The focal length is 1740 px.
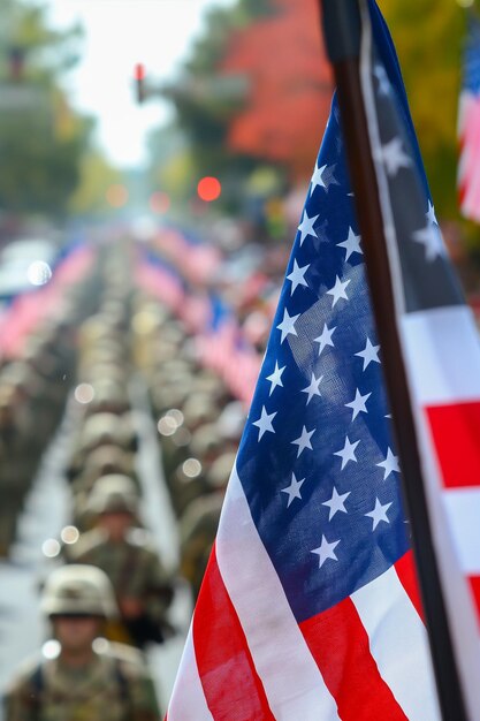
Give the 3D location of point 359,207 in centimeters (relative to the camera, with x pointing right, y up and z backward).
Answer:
(22, 28, -321)

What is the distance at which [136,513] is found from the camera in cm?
1215

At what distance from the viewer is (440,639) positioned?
3.14 meters

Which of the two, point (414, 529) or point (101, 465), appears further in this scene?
point (101, 465)

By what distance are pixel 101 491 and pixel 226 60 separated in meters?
64.3

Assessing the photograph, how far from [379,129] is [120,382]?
20.4 m

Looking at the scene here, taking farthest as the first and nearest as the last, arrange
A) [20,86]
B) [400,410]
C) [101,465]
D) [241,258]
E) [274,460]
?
[241,258] → [20,86] → [101,465] → [274,460] → [400,410]

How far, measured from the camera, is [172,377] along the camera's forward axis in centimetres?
2417

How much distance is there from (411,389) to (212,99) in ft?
206

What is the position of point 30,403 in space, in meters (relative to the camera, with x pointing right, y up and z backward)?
(-2.79, -0.57, -23.11)

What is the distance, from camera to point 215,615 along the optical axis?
13.0ft

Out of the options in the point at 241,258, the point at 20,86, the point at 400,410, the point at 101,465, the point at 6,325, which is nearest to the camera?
the point at 400,410

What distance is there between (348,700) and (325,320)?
879 mm

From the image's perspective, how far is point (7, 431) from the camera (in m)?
18.6

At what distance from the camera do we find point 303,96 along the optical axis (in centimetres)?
5503

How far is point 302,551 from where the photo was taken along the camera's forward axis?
4016 millimetres

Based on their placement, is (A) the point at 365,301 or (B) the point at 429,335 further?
(A) the point at 365,301

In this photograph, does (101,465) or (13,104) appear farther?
(13,104)

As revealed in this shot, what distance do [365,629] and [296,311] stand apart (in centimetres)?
76

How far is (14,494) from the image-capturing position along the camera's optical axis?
61.7 feet

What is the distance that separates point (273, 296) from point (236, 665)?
23.5 m

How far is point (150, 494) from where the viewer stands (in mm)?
23078

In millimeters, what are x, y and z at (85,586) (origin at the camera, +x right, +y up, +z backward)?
(-707, -1036, -7957)
